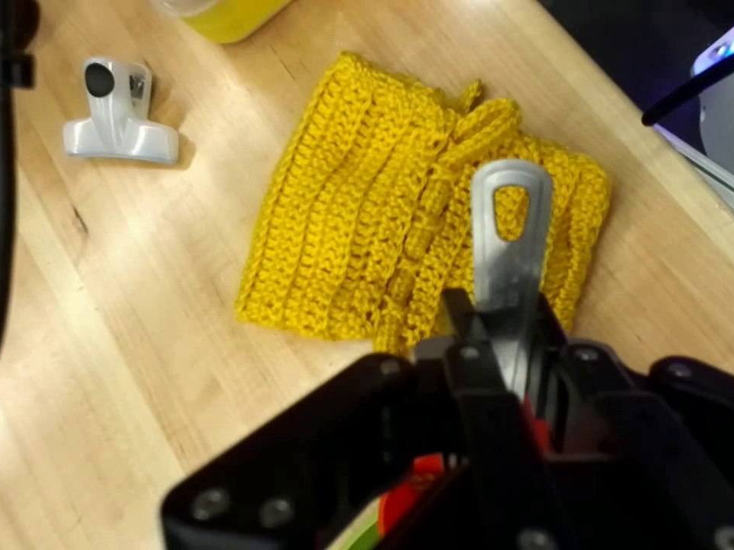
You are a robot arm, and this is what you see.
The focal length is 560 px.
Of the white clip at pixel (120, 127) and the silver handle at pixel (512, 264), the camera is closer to the silver handle.
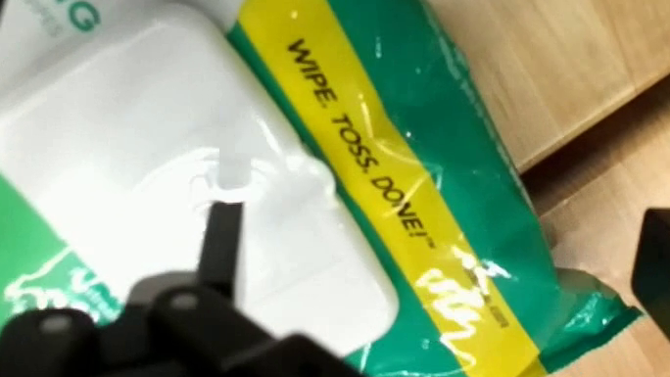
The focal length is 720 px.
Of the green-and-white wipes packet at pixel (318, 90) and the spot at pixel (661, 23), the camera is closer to the green-and-white wipes packet at pixel (318, 90).
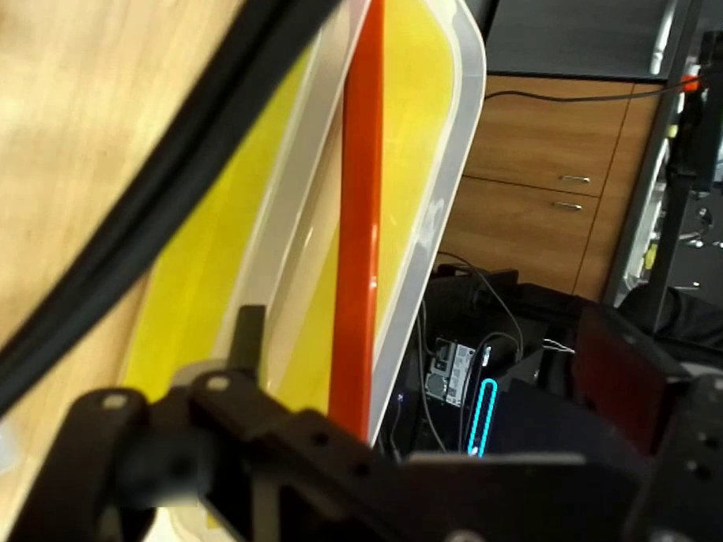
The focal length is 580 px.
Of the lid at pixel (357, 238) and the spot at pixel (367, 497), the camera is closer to the spot at pixel (367, 497).
